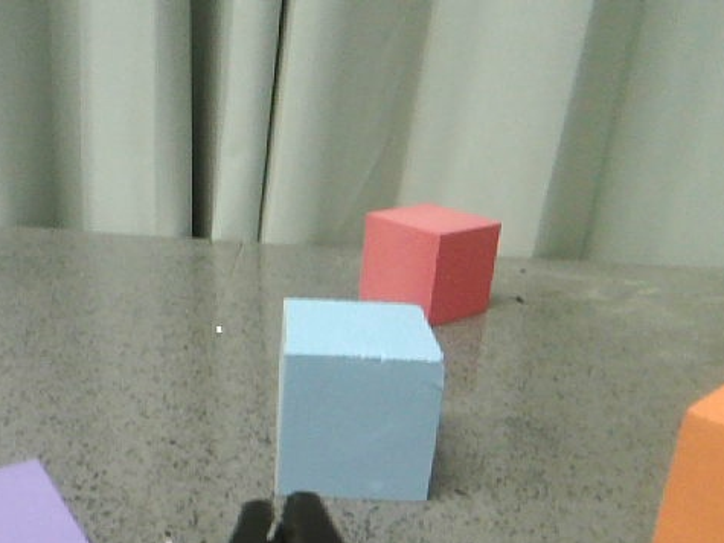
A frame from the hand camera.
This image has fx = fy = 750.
In camera coordinates, the pale blue block has a depth of 10.7 inches.
The real-world width of the pale blue block is close to 2.3 inches.
The direct distance between the red cube at 430,255 and the pale blue block at 363,374 works out to 7.9 inches.
